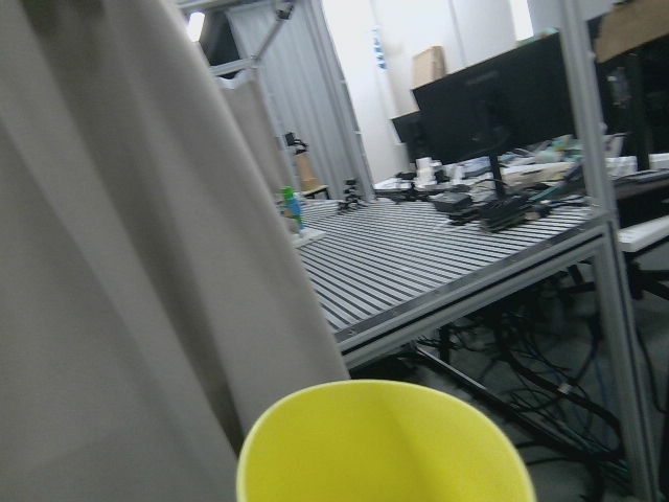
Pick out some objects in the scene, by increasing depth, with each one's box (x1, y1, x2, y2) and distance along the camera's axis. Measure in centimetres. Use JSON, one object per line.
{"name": "gray curtain", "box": [0, 0, 347, 502], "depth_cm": 61.9}
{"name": "black keyboard", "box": [633, 169, 669, 183], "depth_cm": 103.1}
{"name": "cardboard box", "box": [595, 0, 669, 63], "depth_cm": 112.5}
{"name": "black computer monitor", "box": [587, 16, 669, 168], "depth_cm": 112.9}

